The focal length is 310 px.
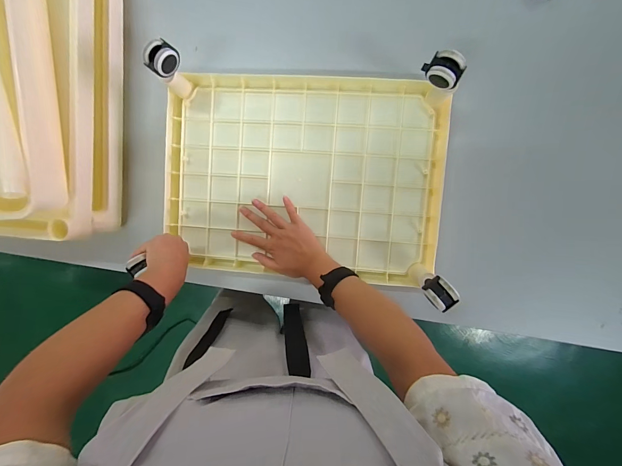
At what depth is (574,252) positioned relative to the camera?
581 millimetres

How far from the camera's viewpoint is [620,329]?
1.801 feet

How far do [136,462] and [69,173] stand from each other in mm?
478

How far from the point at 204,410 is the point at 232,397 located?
0.025 m

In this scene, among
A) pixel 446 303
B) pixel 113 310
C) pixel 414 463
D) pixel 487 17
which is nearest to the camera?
pixel 414 463

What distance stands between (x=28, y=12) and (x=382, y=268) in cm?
66.1

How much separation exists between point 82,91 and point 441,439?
0.668 metres

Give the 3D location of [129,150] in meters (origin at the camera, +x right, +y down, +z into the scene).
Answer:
(-0.352, -0.161, 0.610)

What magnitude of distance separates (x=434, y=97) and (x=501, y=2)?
0.319 m

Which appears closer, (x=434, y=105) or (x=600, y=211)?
(x=434, y=105)

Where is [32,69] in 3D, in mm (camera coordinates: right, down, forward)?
(-404, -237, 457)

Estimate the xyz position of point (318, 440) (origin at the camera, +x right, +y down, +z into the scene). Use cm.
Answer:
(0.6, 14.7, 22.0)

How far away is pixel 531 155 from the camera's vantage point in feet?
2.114

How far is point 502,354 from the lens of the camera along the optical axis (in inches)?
53.90

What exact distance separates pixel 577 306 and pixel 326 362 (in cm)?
53.1

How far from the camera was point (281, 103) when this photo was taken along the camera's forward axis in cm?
54.2

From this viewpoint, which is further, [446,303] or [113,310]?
[446,303]

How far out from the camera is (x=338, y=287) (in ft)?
1.466

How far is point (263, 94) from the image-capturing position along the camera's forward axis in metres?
0.544

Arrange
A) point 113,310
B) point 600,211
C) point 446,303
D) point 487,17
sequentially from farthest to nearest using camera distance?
point 487,17 → point 600,211 → point 446,303 → point 113,310

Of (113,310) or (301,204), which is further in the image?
(301,204)

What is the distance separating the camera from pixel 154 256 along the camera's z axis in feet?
1.572

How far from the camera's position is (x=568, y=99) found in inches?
24.02
